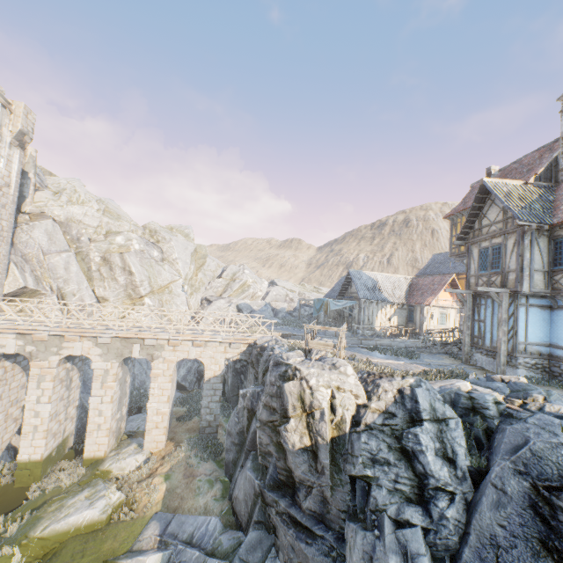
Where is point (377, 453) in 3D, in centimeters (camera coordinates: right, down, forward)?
(279, 497, 814)

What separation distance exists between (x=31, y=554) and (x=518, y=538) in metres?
15.5

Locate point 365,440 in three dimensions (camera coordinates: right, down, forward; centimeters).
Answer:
(251, 474, 841)

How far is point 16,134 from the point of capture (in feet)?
63.8

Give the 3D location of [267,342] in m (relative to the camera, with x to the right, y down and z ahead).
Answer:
(-0.79, 3.56, 16.41)

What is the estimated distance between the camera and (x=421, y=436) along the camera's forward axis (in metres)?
8.05

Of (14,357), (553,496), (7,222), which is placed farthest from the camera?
(7,222)

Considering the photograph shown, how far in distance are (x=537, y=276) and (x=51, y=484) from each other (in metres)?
26.1

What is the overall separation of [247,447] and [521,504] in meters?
9.50

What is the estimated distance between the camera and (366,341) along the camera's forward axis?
22.6m

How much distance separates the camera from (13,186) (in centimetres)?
2009

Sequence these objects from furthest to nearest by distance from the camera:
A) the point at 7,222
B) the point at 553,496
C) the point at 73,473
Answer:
the point at 7,222, the point at 73,473, the point at 553,496

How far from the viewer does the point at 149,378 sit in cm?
2734

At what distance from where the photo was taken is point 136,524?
11.6 meters

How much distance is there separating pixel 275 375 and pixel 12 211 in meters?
22.8

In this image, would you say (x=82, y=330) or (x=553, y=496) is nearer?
(x=553, y=496)

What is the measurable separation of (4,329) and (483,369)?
24722 millimetres

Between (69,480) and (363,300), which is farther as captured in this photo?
(363,300)

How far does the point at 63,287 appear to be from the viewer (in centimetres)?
2553

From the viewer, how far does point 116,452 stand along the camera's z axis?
16.1 meters

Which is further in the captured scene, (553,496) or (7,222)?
(7,222)

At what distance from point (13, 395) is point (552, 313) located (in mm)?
29261

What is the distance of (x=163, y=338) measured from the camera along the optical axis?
16.4m
